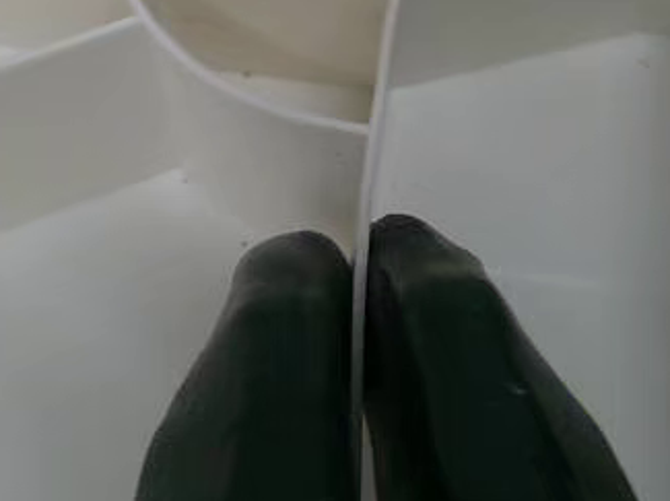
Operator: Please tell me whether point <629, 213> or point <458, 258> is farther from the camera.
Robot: point <629, 213>
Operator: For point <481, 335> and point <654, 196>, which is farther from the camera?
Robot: point <654, 196>
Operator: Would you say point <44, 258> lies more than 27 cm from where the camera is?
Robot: no
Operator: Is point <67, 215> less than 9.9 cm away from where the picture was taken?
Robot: no
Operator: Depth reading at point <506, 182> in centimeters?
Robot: 12.6 cm
